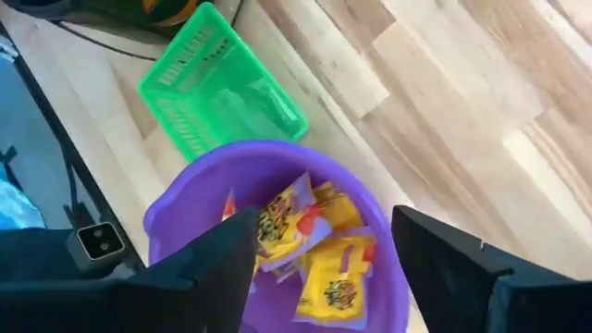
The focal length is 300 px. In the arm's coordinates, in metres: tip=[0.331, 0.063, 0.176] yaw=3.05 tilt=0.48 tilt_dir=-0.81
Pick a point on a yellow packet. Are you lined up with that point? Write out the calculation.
Yellow packet: pixel (339, 212)
Where the gripper would land: (357, 199)
Error right in the image: about -0.027 m
Error up in the image: about -0.023 m
Image right, in the arm's axes = (cos(yaw), sin(yaw)) = (cos(3.05), sin(3.05)) = (-0.996, 0.091)
Image up, in the arm's axes = (-sin(yaw), cos(yaw)) = (-0.091, -0.996)
Move = error right * image right + error up * image up = -0.027 * (-0.996, 0.091) + (-0.023) * (-0.091, -0.996) = (0.029, 0.020) m
New position = tip + move = (0.331, 0.063) + (0.029, 0.020) = (0.360, 0.083) m
Length of the move = sqrt(0.029^2 + 0.020^2) = 0.035 m
Lined up (within 0.02 m)? 0.035 >= 0.02, so no
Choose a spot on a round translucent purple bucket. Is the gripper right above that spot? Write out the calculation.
Round translucent purple bucket: pixel (252, 166)
Where the gripper would land: (357, 199)
Error right in the image: about -0.077 m
Error up in the image: about 0.014 m
Image right, in the arm's axes = (cos(yaw), sin(yaw)) = (cos(3.05), sin(3.05)) = (-0.996, 0.091)
Image up, in the arm's axes = (-sin(yaw), cos(yaw)) = (-0.091, -0.996)
Move = error right * image right + error up * image up = -0.077 * (-0.996, 0.091) + 0.014 * (-0.091, -0.996) = (0.075, -0.021) m
New position = tip + move = (0.331, 0.063) + (0.075, -0.021) = (0.406, 0.042) m
Length of the move = sqrt(0.075^2 + (-0.021)^2) = 0.078 m
Lined up (within 0.02 m)? 0.078 >= 0.02, so no
